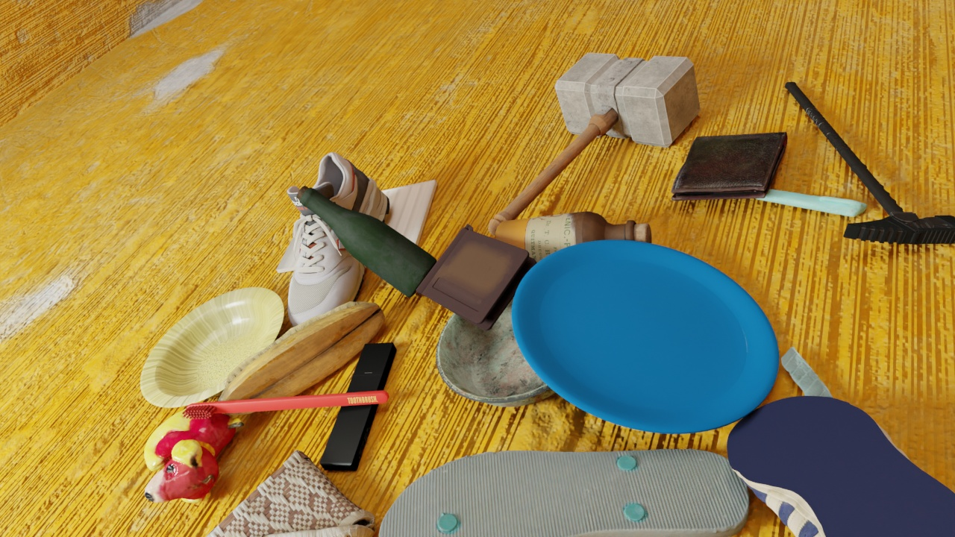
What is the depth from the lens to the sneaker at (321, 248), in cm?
84.0
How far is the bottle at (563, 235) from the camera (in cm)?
71.3
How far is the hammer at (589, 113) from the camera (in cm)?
83.1
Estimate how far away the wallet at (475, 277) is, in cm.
69.4
